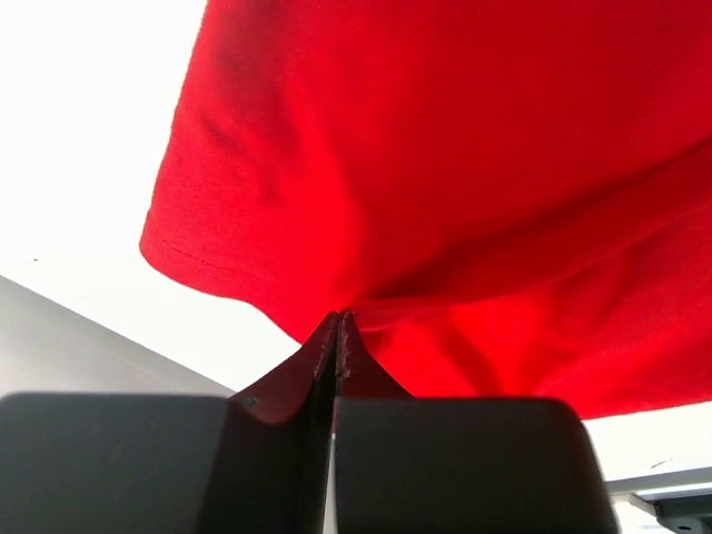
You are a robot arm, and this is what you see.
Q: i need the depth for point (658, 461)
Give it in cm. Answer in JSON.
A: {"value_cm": 21.7}
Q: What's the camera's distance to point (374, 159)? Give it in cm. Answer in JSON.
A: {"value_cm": 12.4}
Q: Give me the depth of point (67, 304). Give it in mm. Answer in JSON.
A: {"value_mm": 255}
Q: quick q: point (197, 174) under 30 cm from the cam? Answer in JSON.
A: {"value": true}
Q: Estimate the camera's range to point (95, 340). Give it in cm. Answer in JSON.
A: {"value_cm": 31.1}
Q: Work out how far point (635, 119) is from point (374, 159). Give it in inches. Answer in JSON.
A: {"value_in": 2.6}
